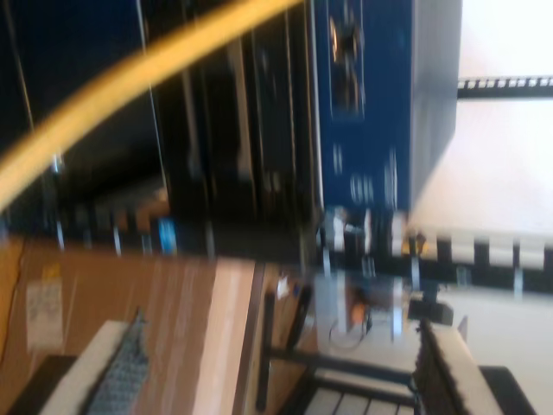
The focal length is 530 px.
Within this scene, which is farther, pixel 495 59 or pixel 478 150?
pixel 478 150

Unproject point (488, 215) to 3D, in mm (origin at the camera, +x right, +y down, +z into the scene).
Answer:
(515, 25, 1325)

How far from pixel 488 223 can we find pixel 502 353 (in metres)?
0.643

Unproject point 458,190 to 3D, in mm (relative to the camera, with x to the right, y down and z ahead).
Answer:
(435, -37, 1309)

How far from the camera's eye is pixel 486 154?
1.241 m

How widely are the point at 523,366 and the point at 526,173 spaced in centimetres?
82.1

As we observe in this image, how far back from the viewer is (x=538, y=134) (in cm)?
118.5

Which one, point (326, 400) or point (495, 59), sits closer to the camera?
point (495, 59)

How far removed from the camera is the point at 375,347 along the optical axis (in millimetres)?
1801

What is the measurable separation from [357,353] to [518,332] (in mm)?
526

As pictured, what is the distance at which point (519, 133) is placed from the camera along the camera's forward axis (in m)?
1.194

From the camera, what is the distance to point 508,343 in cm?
172.8

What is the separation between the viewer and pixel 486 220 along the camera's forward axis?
1.333m

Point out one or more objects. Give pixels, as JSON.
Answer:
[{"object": "cable", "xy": [130, 79]}]

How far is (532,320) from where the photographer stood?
65.40 inches

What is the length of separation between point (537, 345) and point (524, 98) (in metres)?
1.129

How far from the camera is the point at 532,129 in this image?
118.2 centimetres
